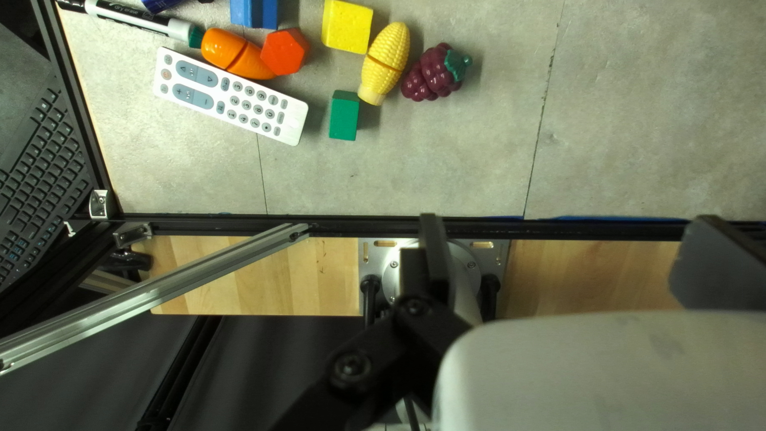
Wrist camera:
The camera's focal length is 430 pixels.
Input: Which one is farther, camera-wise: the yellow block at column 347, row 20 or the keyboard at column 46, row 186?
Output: The keyboard.
